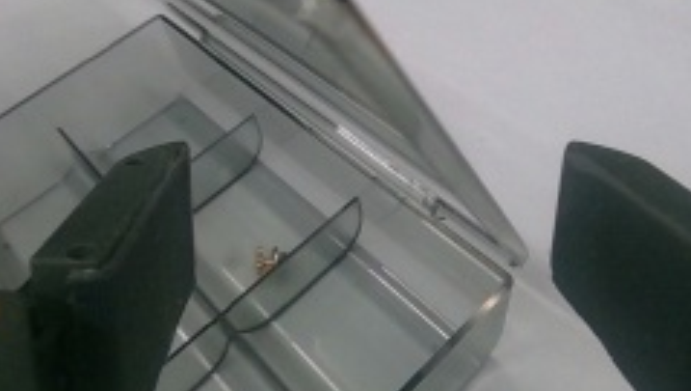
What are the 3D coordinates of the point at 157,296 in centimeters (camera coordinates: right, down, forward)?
(-2.4, 1.3, 8.0)

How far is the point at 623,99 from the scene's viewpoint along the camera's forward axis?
0.260 metres

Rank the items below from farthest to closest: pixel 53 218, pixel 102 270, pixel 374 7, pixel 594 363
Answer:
1. pixel 374 7
2. pixel 53 218
3. pixel 594 363
4. pixel 102 270

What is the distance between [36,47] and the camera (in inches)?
12.83

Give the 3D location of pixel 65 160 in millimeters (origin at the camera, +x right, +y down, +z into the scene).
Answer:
(-121, -15, 264)

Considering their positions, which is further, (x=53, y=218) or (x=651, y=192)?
(x=53, y=218)

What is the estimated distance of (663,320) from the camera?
0.259ft

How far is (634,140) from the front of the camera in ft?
0.811

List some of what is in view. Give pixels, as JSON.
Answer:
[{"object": "lid", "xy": [305, 70]}]

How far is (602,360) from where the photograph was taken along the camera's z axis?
202mm

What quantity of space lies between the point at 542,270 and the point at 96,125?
18.8 centimetres

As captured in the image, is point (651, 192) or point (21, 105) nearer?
point (651, 192)

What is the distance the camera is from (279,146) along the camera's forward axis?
0.242m

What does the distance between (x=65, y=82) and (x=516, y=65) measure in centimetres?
19.0

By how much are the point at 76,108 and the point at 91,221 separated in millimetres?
199

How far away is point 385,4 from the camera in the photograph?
12.28 inches

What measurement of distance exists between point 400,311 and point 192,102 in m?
0.139

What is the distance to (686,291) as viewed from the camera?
75 mm
